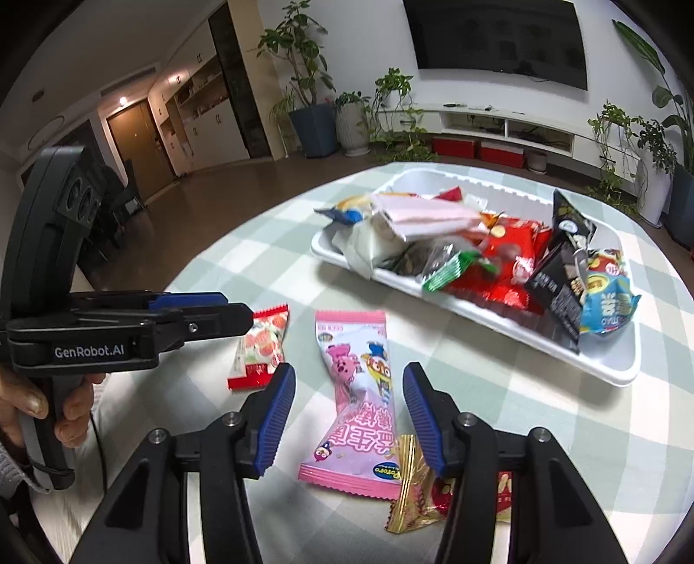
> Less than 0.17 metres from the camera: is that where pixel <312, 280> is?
no
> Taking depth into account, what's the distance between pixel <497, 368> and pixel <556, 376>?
0.046 metres
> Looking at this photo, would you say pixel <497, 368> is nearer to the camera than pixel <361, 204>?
yes
